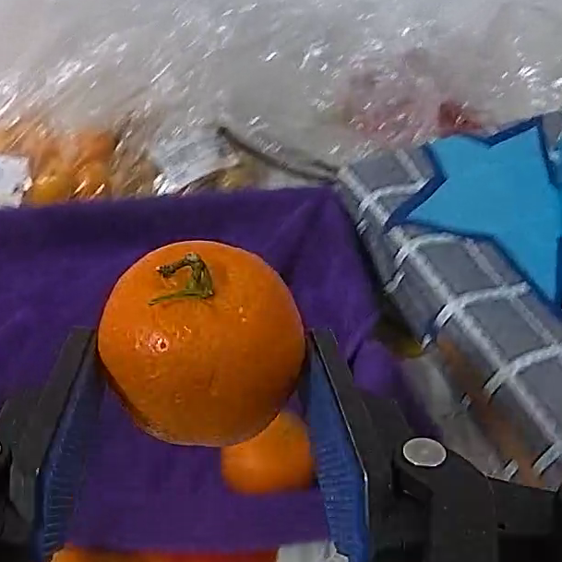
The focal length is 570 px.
Please work out how wide the big orange at x=198, y=327 is. Measure in millimetres. No need to be exact.
My estimate is 40 millimeters.
the depth at the big orange at x=198, y=327 in millimetres? No need to be exact.
Maybe 101 millimeters.
